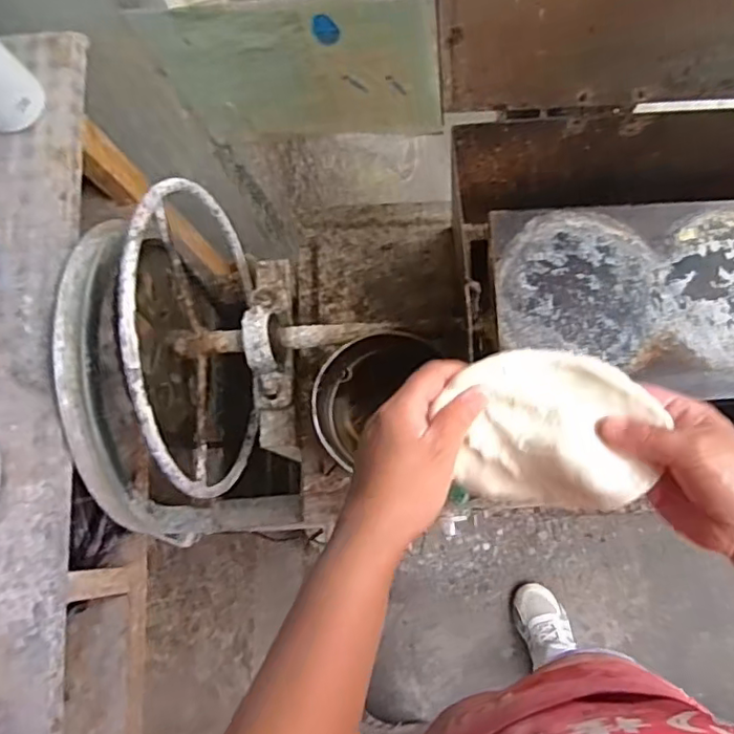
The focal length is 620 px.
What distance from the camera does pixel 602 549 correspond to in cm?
124.9

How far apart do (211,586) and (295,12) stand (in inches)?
40.70

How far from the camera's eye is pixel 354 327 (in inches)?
24.84

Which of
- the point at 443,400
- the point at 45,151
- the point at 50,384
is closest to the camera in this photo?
the point at 443,400

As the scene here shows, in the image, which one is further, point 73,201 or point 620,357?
point 73,201

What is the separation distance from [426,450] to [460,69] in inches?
11.98

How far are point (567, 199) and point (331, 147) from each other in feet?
1.23

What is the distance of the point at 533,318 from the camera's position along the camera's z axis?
556 mm

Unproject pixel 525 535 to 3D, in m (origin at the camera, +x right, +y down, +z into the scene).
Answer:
(0.350, 0.367, 1.267)

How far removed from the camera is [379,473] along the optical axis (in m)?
0.36

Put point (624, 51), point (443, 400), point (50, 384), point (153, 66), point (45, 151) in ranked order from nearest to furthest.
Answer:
point (443, 400) → point (624, 51) → point (50, 384) → point (45, 151) → point (153, 66)

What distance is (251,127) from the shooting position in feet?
2.80

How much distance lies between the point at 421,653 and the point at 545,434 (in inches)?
40.04

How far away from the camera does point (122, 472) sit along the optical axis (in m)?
0.64

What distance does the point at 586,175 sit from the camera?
1.969ft

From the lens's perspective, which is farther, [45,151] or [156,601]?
[156,601]

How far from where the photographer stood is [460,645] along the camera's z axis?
1.23 metres

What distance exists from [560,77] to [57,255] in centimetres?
48.3

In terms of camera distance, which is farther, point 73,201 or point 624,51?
point 73,201

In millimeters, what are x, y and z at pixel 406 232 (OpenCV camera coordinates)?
(53, -146, 710)

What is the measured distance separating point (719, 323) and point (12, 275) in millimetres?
662

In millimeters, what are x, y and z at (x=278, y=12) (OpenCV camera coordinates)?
(-75, -346, 674)

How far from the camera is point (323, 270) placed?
0.71 meters
